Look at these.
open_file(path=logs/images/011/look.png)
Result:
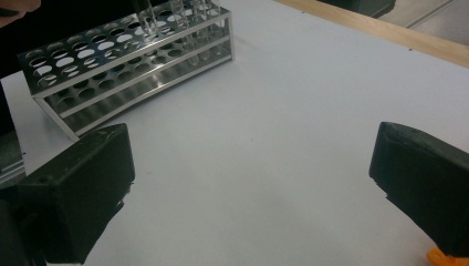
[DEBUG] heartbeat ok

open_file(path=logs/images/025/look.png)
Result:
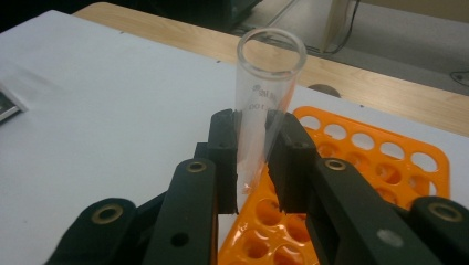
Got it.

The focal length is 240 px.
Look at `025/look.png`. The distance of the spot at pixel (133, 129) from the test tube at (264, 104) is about 24.3 centimeters.
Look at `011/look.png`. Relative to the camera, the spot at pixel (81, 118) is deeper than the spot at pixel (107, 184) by 21.1 centimeters.
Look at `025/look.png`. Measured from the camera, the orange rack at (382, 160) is 18.5 centimeters away.
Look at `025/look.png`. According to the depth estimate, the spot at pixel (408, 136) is 25.8 centimeters from the camera.
